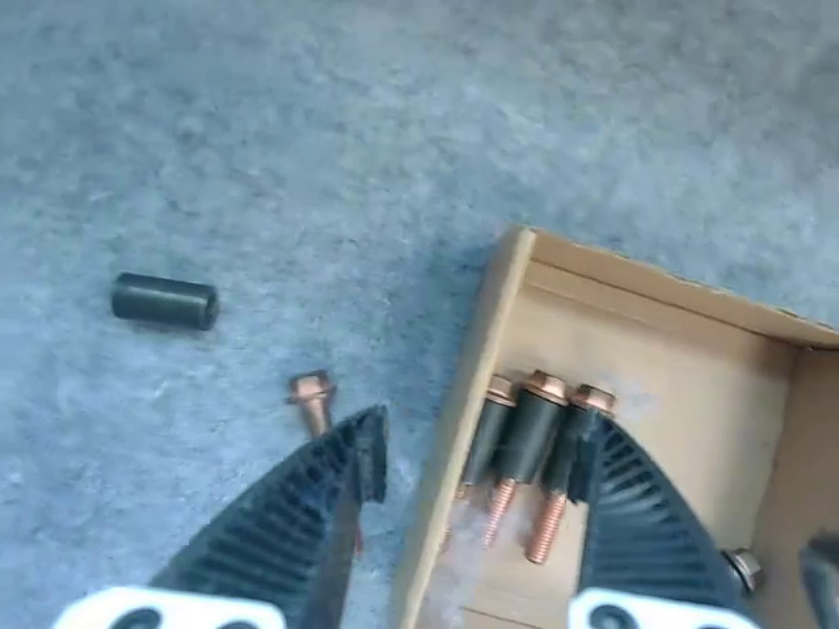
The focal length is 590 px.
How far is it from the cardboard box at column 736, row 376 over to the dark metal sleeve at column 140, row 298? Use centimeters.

~24.7 cm

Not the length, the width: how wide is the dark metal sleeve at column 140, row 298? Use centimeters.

Looks like 1.7 cm.

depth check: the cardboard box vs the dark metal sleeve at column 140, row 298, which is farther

I'd go with the cardboard box.

